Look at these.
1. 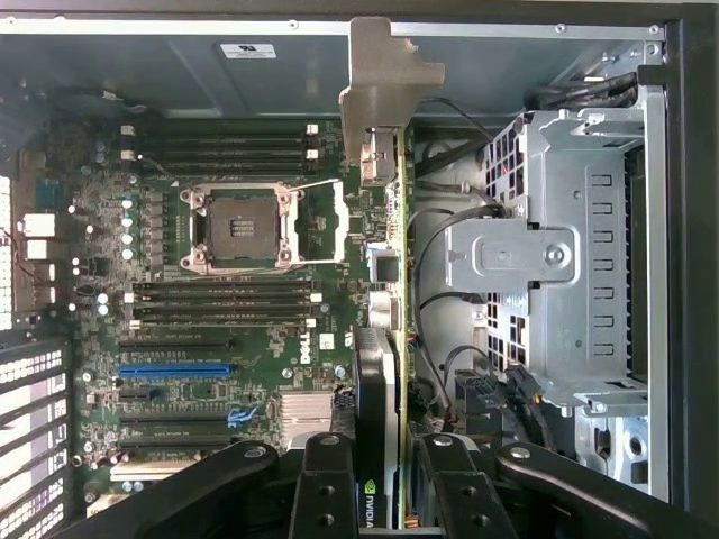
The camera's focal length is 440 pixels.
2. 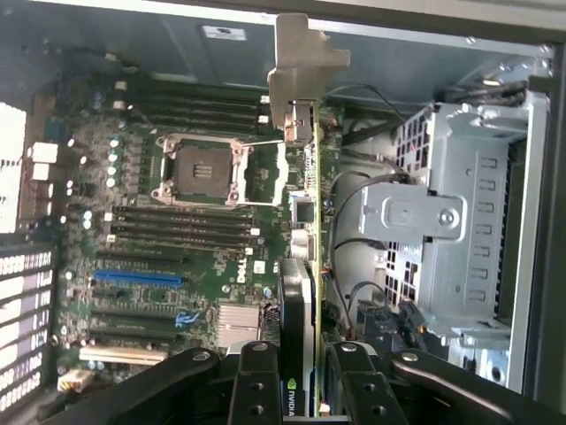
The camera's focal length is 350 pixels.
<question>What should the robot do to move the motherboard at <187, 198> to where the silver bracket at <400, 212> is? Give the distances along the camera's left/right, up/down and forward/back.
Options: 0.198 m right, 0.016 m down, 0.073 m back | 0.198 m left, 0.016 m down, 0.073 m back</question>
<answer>0.198 m right, 0.016 m down, 0.073 m back</answer>
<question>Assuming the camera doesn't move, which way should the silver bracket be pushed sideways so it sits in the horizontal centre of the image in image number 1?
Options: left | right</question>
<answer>left</answer>
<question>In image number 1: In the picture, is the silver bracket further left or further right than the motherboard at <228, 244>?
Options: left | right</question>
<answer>right</answer>
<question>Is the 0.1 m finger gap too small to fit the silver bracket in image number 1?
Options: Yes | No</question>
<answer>No</answer>
